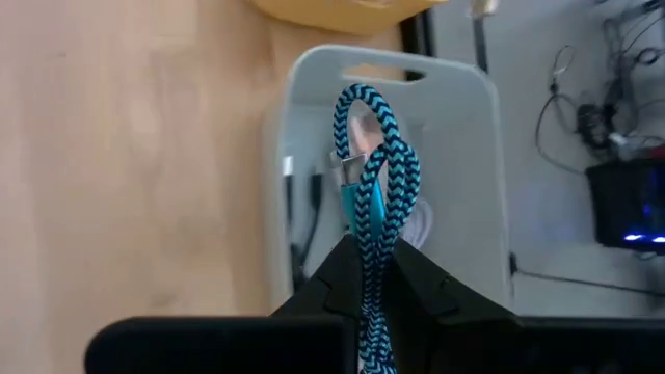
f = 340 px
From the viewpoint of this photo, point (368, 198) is 9.4 centimetres away.
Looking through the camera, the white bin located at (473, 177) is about 22.5 centimetres away.
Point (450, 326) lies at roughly 5.2 centimetres from the camera.
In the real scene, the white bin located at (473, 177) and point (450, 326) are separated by 19.1 centimetres, point to point.
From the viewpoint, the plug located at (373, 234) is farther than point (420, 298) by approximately 3.0 centimetres.
